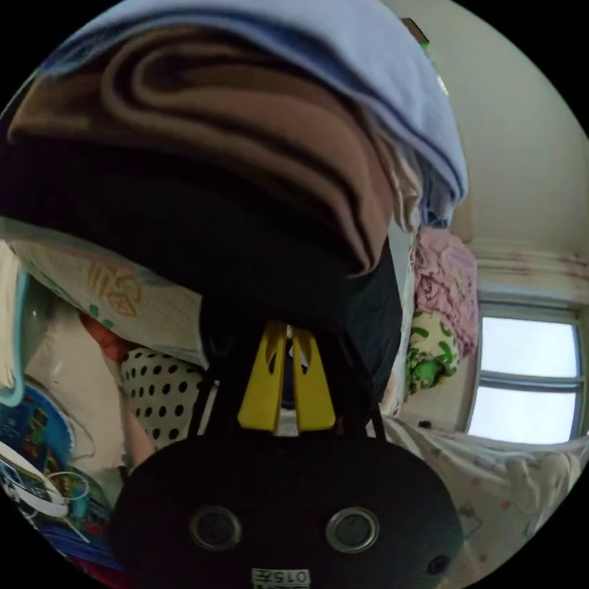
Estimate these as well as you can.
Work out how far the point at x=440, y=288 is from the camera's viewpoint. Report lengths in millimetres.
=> 1161 mm
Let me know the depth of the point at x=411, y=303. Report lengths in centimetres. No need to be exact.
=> 110 cm
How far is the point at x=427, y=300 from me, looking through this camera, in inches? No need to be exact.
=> 46 in
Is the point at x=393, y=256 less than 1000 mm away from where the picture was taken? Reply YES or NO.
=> YES
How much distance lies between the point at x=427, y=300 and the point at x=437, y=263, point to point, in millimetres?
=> 293 mm
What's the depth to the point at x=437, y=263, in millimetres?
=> 1195 mm
